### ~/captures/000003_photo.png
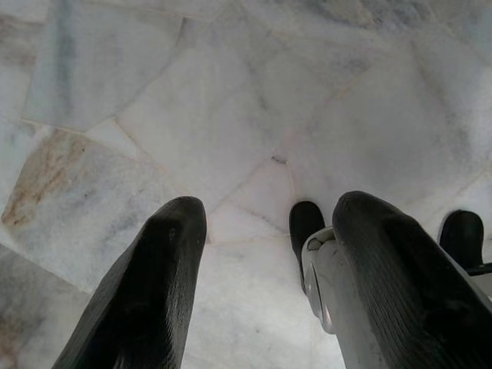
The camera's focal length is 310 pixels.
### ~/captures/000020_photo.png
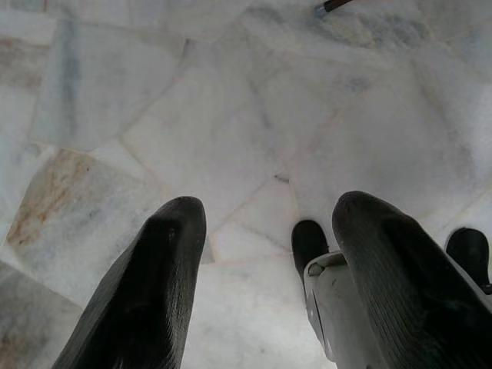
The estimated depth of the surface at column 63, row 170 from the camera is 29.6 inches.
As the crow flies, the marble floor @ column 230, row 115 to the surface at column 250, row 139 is 2.8 inches.
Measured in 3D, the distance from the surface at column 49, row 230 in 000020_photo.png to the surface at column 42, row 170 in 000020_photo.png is 5.8 inches.
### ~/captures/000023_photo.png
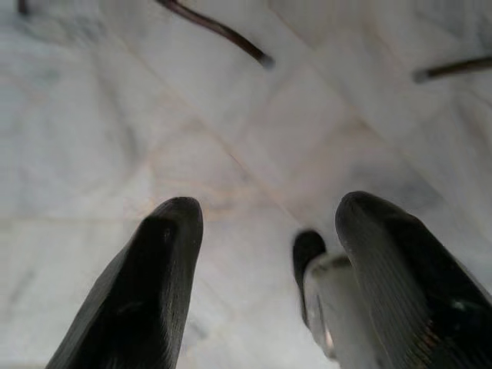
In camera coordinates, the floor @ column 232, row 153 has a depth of 27.4 inches.
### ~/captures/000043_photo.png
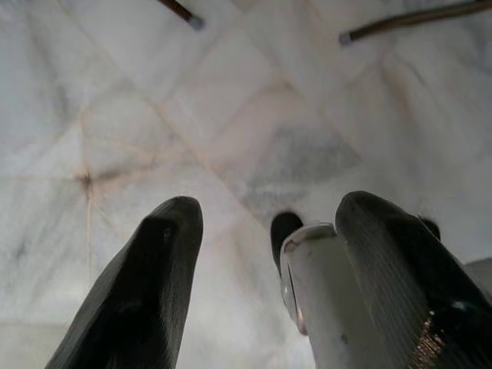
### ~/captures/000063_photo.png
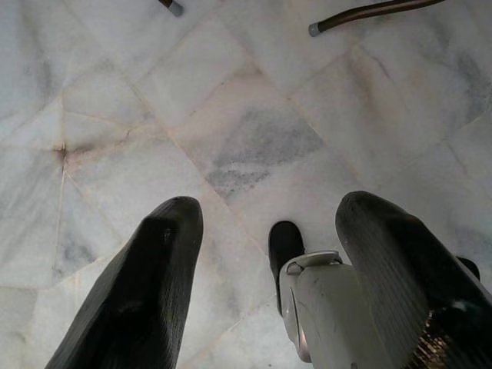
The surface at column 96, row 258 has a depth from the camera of 27.3 inches.
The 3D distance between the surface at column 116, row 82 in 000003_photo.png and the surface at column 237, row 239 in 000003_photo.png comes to 18.1 inches.
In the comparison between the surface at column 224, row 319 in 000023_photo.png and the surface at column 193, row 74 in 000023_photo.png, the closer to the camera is the surface at column 224, row 319 in 000023_photo.png.
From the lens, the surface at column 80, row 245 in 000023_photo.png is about 28.9 inches away.
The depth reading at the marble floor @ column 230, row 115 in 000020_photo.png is 27.6 inches.
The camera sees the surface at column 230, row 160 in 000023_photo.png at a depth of 27.3 inches.
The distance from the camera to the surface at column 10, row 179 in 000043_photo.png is 28.1 inches.
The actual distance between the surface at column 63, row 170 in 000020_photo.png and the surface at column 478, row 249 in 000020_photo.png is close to 36.2 inches.
